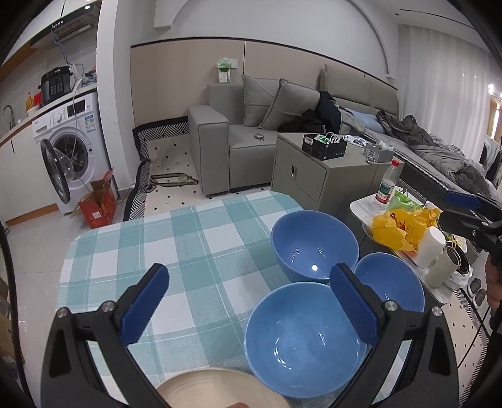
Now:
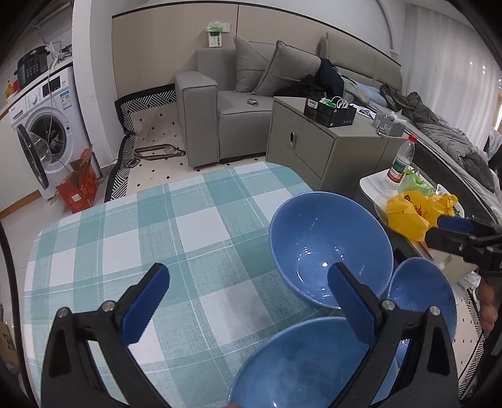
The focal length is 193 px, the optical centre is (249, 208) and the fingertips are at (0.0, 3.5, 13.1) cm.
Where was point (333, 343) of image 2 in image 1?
[316, 305]
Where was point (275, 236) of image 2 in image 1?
[275, 238]
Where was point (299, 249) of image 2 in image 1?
[292, 250]
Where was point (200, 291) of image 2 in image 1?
[223, 278]
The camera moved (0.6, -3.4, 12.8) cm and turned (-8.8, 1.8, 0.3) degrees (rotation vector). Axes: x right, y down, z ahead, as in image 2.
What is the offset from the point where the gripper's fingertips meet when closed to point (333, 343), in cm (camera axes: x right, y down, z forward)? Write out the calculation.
Same point in image 1: (316, 305)
Lens distortion: too large to triangulate
Depth ≈ 15.0 cm
Right of the camera ≈ 8.7 cm
Down from the camera ≈ 14.1 cm
Offset = (right, down, depth) − fingertips = (8.7, 14.1, 15.0) − (0.0, 3.5, 13.1) = (8.7, 10.6, 1.9) cm
Would closing now pinch that exact spot? no
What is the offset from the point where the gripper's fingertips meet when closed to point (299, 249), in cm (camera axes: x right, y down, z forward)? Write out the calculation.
Same point in image 1: (292, 250)
Lens distortion: small
With the camera's turn undone = (292, 250) rotated by (8.8, -1.8, -0.3) degrees = (285, 219)
Parallax in y = 219 − 249 = -30 px
Pixels from centre = 219 − 208 = 11 px
Depth = (focal length × move down − pixels from centre × move ahead) ÷ parallax = (193 × (-3.4) − 11 × 12.8) ÷ (-30) = (-656.2 − 140.8) ÷ (-30) = -797 ÷ (-30) = 26.6 cm
Right of the camera ≈ 7.1 cm
Down from the camera ≈ 5.9 cm
Offset = (right, down, depth) − fingertips = (7.1, 5.9, 26.6) − (0.0, 3.5, 13.1) = (7.1, 2.4, 13.5) cm
Would closing now pinch that exact spot? no
